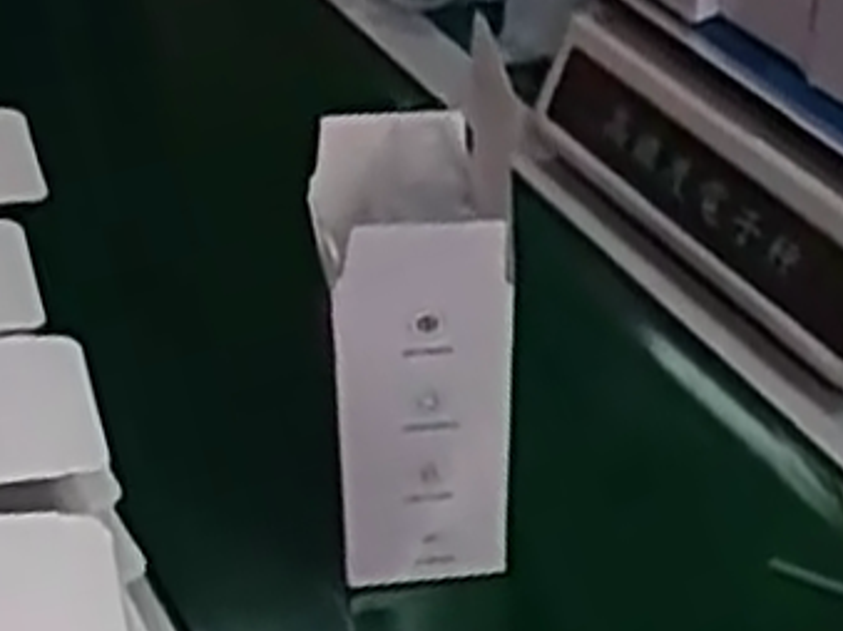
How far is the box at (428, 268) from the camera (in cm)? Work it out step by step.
Edges: (478, 13), (460, 581)
Real size ≈ 24.0 cm
Size in the image = √((478 - 460)² + (581 - 13)²) = 568 px
Focal length ≈ 1740 px
Distance from the camera = focal length × real size / size in the image = 1740 × 24.0 / 568 = 73.5 cm
